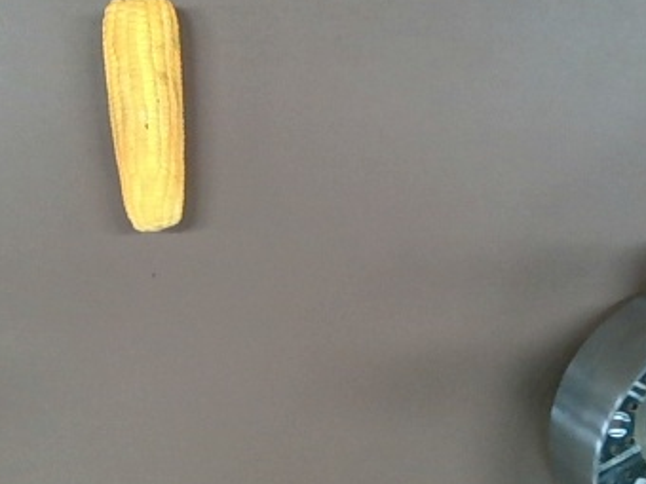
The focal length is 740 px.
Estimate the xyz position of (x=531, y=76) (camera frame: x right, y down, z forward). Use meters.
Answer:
(0.146, -0.117, 0.538)

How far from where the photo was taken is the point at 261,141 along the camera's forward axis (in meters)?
0.525

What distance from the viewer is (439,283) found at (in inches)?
21.96

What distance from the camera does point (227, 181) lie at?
1.733 feet

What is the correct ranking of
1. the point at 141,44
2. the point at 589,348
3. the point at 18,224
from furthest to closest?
the point at 589,348, the point at 18,224, the point at 141,44

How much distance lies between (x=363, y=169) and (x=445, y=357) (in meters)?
0.157

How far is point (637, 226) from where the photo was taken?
1.856 feet

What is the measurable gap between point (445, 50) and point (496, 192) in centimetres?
10.9

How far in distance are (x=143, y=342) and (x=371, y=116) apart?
236mm

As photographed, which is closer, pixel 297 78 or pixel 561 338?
pixel 297 78

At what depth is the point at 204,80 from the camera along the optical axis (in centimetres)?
51.4

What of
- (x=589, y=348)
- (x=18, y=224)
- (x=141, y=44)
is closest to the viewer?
(x=141, y=44)

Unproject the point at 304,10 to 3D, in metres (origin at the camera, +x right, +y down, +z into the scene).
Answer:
(-0.013, -0.161, 0.513)

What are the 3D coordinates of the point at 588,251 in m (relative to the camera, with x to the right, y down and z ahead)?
(0.194, 0.007, 0.565)

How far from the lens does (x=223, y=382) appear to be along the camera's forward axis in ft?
1.818

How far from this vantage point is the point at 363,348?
1.839 feet

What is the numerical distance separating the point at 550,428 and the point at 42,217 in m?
0.415

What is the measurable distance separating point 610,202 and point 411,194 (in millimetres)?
147

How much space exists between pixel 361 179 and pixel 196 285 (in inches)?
5.66

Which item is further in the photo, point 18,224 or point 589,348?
point 589,348

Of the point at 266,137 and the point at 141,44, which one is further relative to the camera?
the point at 266,137

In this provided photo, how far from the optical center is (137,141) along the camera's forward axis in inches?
18.62

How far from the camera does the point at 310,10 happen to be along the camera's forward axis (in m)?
0.513
